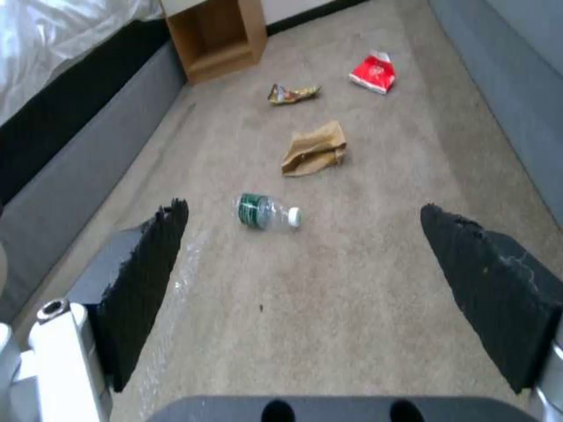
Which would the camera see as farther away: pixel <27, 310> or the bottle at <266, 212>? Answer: pixel <27, 310>
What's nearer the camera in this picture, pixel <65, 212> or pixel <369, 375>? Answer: pixel <369, 375>
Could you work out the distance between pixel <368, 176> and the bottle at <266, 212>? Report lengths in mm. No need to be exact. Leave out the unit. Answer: 256
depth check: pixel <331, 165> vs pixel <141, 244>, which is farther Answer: pixel <331, 165>
